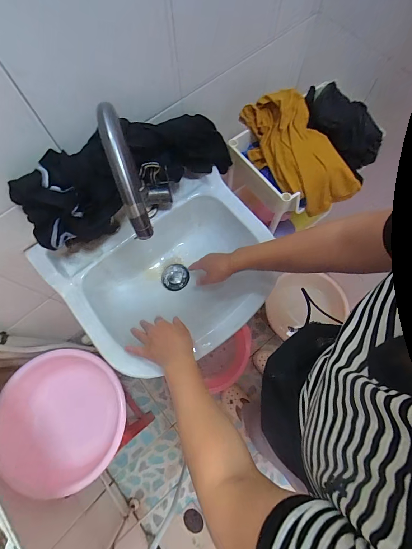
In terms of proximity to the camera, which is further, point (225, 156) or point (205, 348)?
point (225, 156)

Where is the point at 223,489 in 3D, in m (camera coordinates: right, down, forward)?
(0.017, 0.219, 0.292)

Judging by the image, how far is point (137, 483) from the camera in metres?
1.25

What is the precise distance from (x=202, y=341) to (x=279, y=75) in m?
0.76

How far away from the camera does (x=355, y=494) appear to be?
176 millimetres

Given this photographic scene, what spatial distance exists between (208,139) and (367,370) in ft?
1.78

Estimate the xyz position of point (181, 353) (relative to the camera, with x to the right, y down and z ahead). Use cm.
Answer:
(-4.0, 13.0, 46.9)

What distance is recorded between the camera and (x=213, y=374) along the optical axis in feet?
4.33

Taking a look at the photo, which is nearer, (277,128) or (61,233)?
(61,233)

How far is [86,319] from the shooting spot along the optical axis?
59.3 cm

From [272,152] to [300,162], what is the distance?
2.85 inches

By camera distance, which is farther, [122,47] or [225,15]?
[225,15]

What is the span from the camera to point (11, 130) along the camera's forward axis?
439 millimetres

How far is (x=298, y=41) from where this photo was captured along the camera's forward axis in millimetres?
762

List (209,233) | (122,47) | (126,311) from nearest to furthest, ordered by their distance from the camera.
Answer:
(122,47) < (126,311) < (209,233)

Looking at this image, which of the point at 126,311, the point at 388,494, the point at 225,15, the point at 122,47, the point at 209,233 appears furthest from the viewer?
the point at 209,233

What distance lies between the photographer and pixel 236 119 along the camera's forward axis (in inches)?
32.41

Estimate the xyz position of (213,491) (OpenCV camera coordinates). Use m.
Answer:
(0.008, 0.222, 0.293)

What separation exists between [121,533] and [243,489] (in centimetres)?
112.9

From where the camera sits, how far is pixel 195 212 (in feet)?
2.36

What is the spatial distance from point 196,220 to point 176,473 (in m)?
1.14

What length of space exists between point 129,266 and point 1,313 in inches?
13.38

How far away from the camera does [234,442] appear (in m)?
0.34
